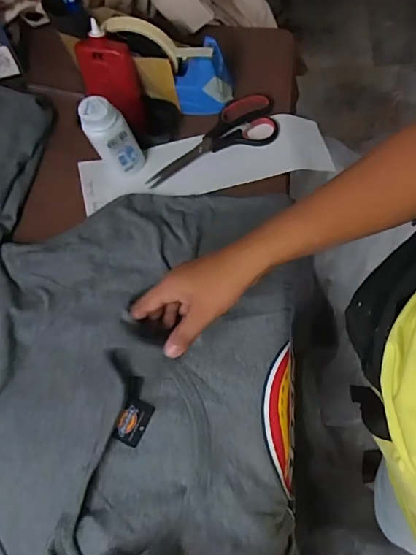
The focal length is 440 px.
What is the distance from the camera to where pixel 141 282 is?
52.9 cm

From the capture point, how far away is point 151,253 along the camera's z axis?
530 mm

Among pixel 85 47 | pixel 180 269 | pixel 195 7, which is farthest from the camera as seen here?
pixel 195 7

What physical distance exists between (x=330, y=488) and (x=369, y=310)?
19.58 inches

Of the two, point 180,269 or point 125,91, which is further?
point 125,91

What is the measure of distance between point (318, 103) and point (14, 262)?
117.4 cm

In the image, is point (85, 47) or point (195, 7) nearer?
point (85, 47)

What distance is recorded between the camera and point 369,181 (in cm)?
36.6

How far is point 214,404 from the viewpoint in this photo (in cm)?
46.2

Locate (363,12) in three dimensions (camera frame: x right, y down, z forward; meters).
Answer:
(0.583, -0.970, 1.598)

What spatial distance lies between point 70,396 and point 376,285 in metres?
0.34

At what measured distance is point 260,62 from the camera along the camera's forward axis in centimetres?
65.7

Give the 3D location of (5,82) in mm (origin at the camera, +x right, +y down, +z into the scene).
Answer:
(-248, -249, 645)

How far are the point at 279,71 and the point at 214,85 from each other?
0.529ft

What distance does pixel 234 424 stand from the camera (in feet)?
1.49

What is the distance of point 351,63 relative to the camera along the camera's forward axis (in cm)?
152.1

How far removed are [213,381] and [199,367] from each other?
21mm

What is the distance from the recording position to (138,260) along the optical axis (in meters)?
0.53

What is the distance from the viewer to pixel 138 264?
532 millimetres

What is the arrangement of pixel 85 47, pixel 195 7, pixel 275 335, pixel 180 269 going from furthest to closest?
pixel 195 7
pixel 85 47
pixel 275 335
pixel 180 269

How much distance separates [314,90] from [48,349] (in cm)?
123.5

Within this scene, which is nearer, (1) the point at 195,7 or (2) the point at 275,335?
(2) the point at 275,335

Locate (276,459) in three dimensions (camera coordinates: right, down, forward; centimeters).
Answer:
(7.3, 18.8, 44.3)
